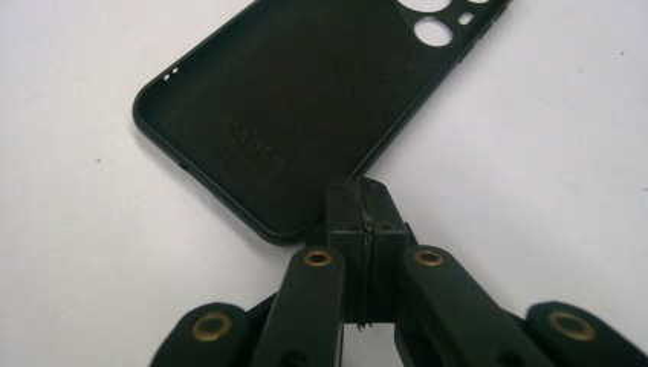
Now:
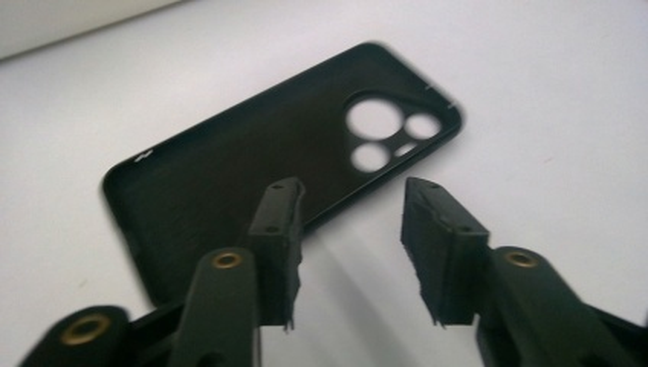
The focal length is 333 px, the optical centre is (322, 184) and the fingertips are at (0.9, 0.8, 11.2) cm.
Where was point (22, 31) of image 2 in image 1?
out of view
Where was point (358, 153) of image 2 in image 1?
[420, 28]
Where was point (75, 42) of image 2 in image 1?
out of view
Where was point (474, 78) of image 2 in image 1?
out of view
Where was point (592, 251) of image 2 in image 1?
out of view
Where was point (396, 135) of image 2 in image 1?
[451, 5]
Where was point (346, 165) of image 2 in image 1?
[413, 43]
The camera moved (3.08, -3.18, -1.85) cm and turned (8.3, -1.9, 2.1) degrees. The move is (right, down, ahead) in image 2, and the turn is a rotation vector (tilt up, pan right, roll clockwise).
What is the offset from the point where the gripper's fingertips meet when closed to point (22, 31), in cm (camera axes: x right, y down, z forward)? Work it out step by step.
Match in image 1: out of view, so can't triangulate
Depth ≈ 18.6 cm
Right of the camera ≈ -16.9 cm
Down from the camera ≈ -8.6 cm
From the fingertips = (right, down, depth) - fingertips = (-16.9, -8.6, 18.6) - (0.9, 0.8, 11.2) = (-17.8, -9.4, 7.4) cm
Would the fingertips close on that exact spot? no
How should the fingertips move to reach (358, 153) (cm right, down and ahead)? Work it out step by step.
Match in image 1: (420, 28)
Lens distortion: small
With the camera's turn undone = (420, 28) rotated by (-8.3, 1.9, -2.1) degrees = (422, 79)
Parallax in y = 79 - 153 = -74 px
Pixels from centre = 79 - 184 = -105 px
Depth = (focal length * move down - pixels from centre * move ahead) / parallax = (333 * (-3.18) - (-105) * (-1.85)) / (-74) = (-1058.94 - 194.25) / (-74) = -1253.19 / (-74) = 16.9 cm
Right of the camera = (x - centre x) * depth / focal length = (358 - 322) * 16.9 / 333 = 1.8 cm
Down from the camera = (y - centre y) * depth / focal length = (153 - 184) * 16.9 / 333 = -1.6 cm
From the fingertips = (right, down, depth) - fingertips = (1.8, -1.6, 16.9) - (0.9, 0.8, 11.2) = (0.9, -2.4, 5.7) cm
Would the fingertips close on that exact spot? no
